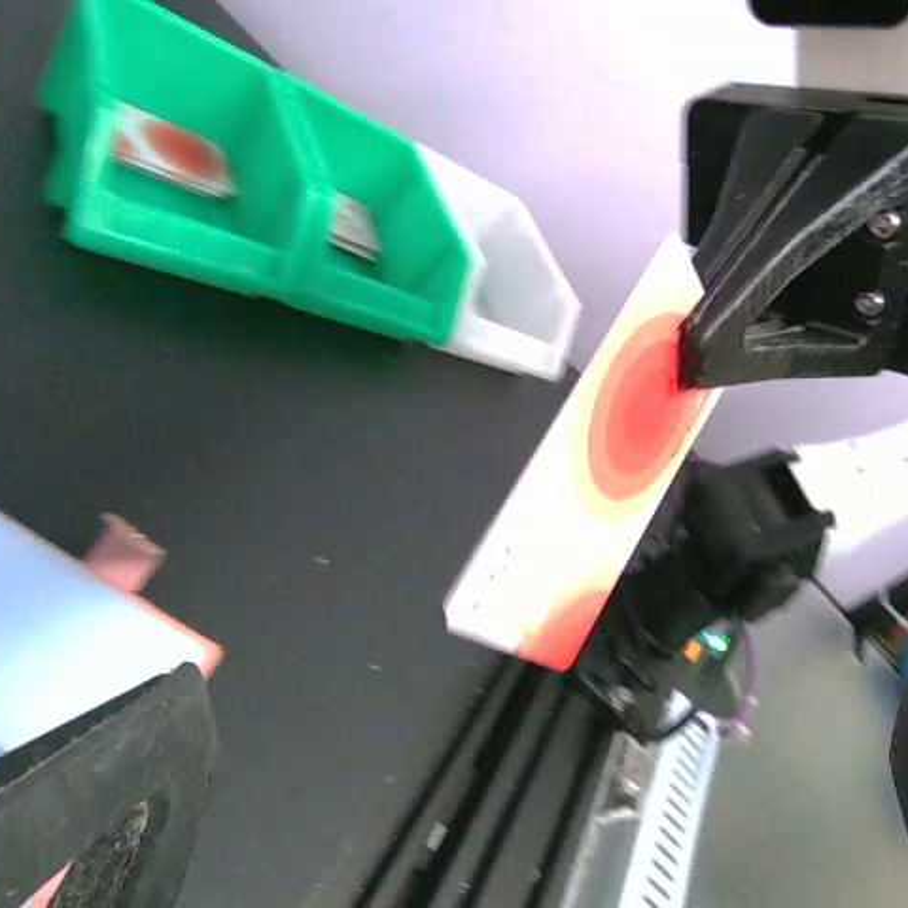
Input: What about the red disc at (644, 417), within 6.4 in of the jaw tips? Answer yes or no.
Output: Yes.
